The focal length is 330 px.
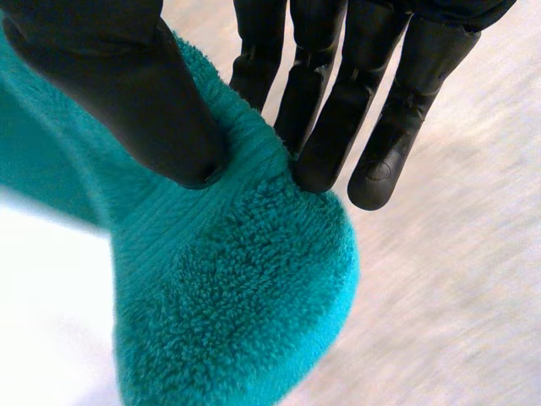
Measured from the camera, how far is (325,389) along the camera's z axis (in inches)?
22.12

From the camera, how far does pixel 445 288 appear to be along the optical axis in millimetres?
528

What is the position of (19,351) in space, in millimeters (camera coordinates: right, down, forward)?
(-265, 162, 353)

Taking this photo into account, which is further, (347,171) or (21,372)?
(347,171)

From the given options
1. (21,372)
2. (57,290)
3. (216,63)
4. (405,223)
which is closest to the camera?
(21,372)

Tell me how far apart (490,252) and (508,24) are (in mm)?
370

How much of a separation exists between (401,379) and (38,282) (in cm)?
55.7

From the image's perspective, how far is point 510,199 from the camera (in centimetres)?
51.6

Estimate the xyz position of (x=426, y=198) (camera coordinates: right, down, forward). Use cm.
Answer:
(26.2, -0.3, 54.7)

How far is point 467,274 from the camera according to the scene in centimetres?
52.2

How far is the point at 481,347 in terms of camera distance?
509 mm

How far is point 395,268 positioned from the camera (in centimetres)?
55.0

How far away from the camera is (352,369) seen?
21.79 inches

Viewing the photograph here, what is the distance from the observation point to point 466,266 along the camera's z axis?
52.3 centimetres

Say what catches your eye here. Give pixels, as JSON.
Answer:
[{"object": "towel", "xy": [229, 296]}]

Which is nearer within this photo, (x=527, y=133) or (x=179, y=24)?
(x=527, y=133)

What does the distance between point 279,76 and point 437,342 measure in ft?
1.75

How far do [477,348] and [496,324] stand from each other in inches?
1.86
